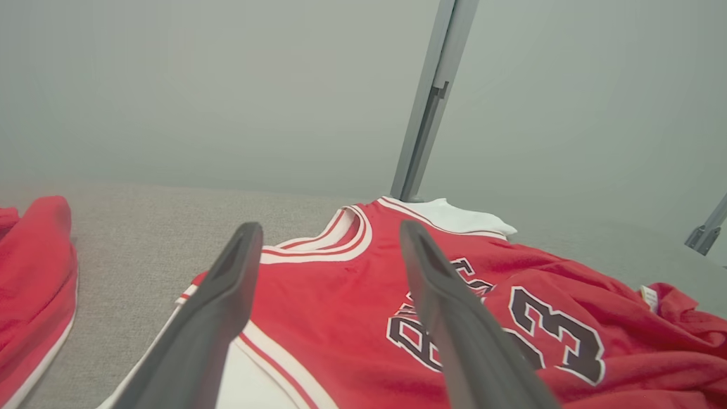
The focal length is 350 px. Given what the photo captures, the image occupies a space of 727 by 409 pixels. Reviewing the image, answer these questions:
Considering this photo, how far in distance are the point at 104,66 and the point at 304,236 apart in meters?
0.490

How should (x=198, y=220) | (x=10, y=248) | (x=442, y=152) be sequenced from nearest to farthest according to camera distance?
1. (x=10, y=248)
2. (x=198, y=220)
3. (x=442, y=152)

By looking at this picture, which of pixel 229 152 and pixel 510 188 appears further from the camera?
pixel 510 188

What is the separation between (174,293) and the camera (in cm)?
24.2

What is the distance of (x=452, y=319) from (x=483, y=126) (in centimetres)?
76.3

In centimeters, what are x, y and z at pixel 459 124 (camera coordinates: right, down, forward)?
(20.5, -17.3, 76.0)

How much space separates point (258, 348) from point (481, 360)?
0.177m

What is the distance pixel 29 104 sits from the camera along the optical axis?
52.6cm

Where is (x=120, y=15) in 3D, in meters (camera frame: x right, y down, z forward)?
(-0.383, -0.300, 0.508)

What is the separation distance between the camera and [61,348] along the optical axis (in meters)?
0.187

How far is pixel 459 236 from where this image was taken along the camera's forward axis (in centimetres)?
38.3

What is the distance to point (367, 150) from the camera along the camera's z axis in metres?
0.732

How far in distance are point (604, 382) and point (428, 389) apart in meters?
0.116

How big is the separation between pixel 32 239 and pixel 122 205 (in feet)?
0.462

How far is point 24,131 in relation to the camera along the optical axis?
54.2 centimetres

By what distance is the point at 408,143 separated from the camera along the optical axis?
753 mm

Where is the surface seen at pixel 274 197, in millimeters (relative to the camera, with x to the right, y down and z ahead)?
(-112, -9, 430)

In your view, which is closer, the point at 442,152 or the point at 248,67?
the point at 248,67

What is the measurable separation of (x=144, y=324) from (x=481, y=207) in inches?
31.19

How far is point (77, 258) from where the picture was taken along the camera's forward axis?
25.6cm

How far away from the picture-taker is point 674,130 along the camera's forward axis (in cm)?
86.4

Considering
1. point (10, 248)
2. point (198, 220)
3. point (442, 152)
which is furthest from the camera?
point (442, 152)

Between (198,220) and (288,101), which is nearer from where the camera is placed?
(198,220)
